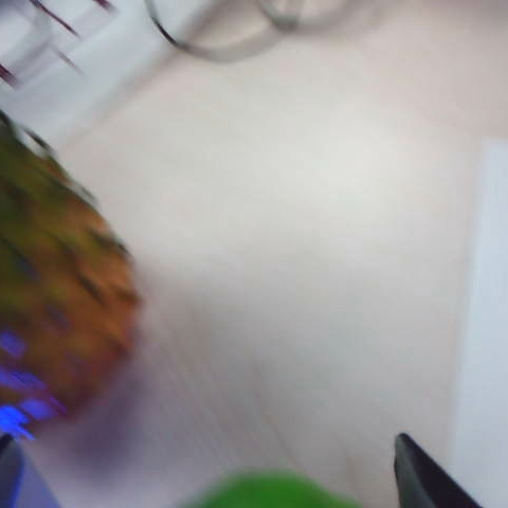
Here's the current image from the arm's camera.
If you want to line up with the pineapple @ (22,301), is it a left or a right move? Answer: Left.
Estimate how much forward motion is left before the fingertips draw even with the pineapple @ (22,301). [inches] Answer: ~2.2 inches.
